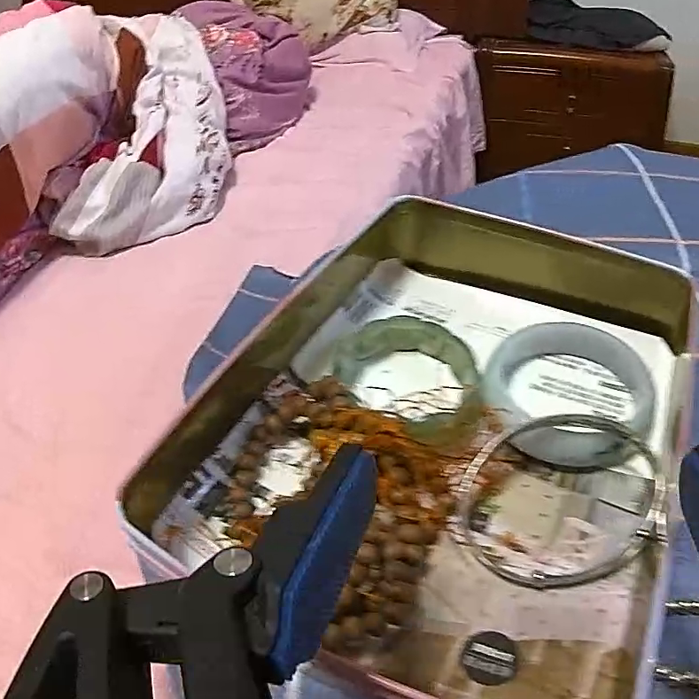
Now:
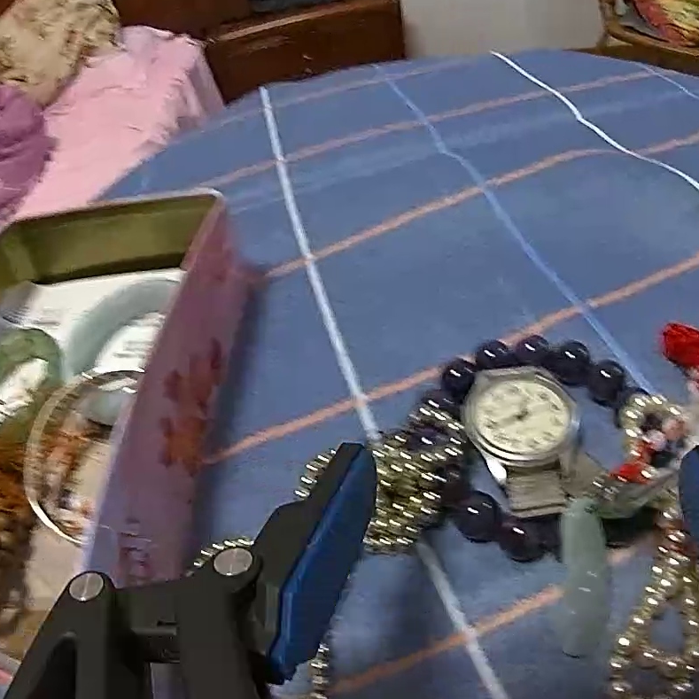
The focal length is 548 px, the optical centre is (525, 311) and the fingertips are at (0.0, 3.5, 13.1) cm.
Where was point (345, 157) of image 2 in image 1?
out of view
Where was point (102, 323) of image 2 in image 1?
[521, 349]
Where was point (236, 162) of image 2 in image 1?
[633, 225]
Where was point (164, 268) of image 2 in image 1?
[584, 314]
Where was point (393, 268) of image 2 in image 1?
out of view
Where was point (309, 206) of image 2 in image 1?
out of view
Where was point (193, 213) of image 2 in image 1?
[631, 276]
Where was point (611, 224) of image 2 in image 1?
out of view
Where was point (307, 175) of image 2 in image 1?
out of view
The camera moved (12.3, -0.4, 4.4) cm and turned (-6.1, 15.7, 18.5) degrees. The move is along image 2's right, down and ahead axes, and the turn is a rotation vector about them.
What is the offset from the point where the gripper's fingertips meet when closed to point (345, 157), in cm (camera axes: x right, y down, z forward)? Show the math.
In image 1: out of view, so can't triangulate
Depth ≈ 29.3 cm
Right of the camera ≈ -10.3 cm
Down from the camera ≈ -8.8 cm
From the fingertips = (right, down, depth) - fingertips = (-10.3, -8.8, 29.3) - (0.0, 3.5, 13.1) = (-10.3, -12.3, 16.2) cm
Would closing now pinch that exact spot? no
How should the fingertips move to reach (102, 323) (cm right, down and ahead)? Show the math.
In image 1: (521, 349)
Lens distortion: too large to triangulate
Depth ≈ 18.9 cm
Right of the camera ≈ -18.8 cm
Down from the camera ≈ 0.6 cm
From the fingertips = (right, down, depth) - fingertips = (-18.8, 0.6, 18.9) - (0.0, 3.5, 13.1) = (-18.8, -2.9, 5.8) cm
Would closing now pinch that exact spot? no
